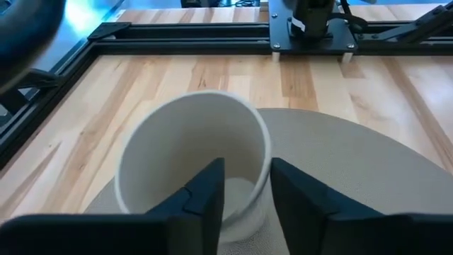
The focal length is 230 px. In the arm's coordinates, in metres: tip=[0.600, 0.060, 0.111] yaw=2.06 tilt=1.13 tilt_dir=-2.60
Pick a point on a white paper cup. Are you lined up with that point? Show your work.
White paper cup: pixel (207, 127)
Where the gripper would land if lowered straight down: (257, 247)
Error right in the picture ≈ -0.024 m
Error up in the picture ≈ 0.040 m
Picture right, in the arm's axes = (cos(yaw), sin(yaw)) = (cos(2.06), sin(2.06)) = (-0.470, 0.883)
Picture up, in the arm's axes = (-sin(yaw), cos(yaw)) = (-0.883, -0.470)
Move = error right · picture right + error up · picture up = -0.024 · (-0.470, 0.883) + 0.040 · (-0.883, -0.470) = (-0.024, -0.040) m
New position = tip + move = (0.600, 0.060) + (-0.024, -0.040) = (0.576, 0.020) m
Length of the move = √((-0.024)² + (-0.040)²) = 0.047 m
Lined up (within 0.02 m)? 0.047 ≥ 0.02, so no
